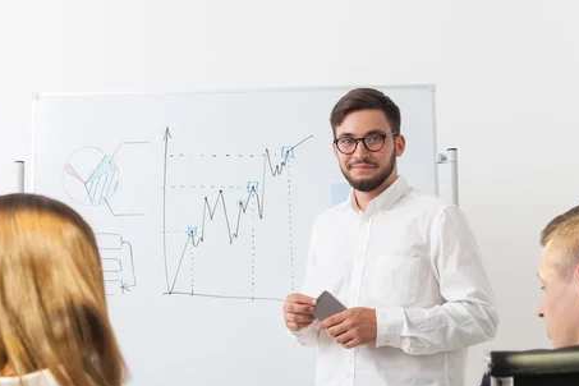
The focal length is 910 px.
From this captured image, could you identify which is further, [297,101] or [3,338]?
[297,101]

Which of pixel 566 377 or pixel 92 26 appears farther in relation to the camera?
pixel 92 26

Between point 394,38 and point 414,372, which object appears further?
point 394,38

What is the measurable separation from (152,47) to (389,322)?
5.54ft

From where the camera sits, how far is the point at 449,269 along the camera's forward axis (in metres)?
2.36

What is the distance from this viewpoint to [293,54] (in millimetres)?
3432

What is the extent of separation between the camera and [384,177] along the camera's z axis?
2485 mm

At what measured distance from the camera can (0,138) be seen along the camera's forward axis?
346 cm

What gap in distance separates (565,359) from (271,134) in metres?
1.96

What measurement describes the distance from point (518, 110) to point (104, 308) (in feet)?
8.16

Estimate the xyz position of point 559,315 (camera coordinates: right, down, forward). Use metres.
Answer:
(0.42, 0.19, 1.41)

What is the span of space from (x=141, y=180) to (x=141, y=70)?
647mm

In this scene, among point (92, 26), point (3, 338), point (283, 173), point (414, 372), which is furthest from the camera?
point (92, 26)

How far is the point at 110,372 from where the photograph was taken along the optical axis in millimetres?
1136

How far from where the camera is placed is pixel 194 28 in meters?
3.48

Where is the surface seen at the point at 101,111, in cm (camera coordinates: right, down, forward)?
(-62, -27, 303)

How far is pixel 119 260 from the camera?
2.96 meters

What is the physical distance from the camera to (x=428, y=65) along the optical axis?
3.39 m

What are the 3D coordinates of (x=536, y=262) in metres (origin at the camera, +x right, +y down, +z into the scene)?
(0.89, 0.25, 3.26)

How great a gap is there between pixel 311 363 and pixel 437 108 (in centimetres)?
110

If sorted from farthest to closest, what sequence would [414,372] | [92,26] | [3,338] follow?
1. [92,26]
2. [414,372]
3. [3,338]

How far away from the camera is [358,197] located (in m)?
2.53

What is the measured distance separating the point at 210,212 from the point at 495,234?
1.06 metres
